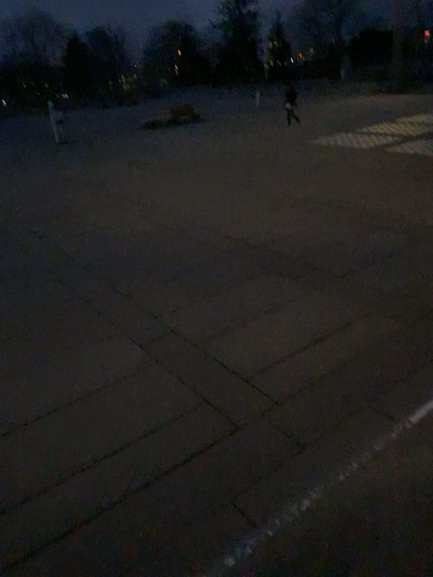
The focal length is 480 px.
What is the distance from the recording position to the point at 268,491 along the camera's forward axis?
295 cm

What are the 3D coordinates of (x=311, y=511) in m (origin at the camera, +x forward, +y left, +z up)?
(2.62, -0.52, -1.25)

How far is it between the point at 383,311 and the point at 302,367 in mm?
1323

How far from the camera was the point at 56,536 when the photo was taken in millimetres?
2781

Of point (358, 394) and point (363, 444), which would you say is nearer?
point (363, 444)

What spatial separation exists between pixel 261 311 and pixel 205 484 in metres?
2.20

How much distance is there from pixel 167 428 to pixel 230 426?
18.5 inches

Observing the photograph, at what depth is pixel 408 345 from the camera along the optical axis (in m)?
4.32

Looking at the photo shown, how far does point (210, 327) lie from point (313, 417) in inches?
61.4

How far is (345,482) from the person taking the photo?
280cm

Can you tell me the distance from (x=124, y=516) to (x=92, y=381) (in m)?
1.50

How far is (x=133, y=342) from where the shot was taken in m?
4.68

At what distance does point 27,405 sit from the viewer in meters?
3.95

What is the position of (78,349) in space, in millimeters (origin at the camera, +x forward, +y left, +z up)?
(4660, 1325, -652)

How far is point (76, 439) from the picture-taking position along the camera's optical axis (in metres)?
3.52

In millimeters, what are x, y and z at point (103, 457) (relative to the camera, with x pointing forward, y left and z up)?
(3336, 776, -1219)

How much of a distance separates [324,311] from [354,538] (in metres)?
2.79

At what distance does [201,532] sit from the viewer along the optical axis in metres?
2.73

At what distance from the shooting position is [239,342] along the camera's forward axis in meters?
4.54
